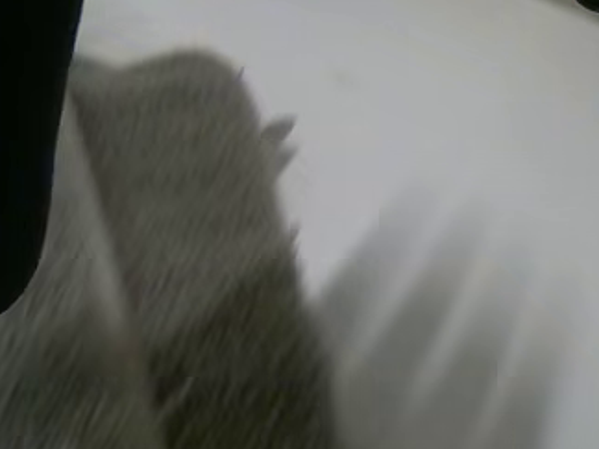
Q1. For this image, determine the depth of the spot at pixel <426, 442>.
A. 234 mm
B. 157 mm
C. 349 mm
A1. A

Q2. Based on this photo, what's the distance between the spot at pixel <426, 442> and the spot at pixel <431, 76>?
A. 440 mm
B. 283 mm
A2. B

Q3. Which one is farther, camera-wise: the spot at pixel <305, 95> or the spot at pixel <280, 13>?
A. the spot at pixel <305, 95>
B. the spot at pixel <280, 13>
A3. B

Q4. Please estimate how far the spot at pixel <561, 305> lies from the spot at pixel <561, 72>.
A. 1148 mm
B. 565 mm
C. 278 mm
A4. C

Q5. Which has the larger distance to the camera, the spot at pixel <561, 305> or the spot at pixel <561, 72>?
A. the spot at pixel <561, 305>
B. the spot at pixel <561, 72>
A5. B

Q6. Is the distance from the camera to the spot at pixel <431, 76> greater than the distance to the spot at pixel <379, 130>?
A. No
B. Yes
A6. B

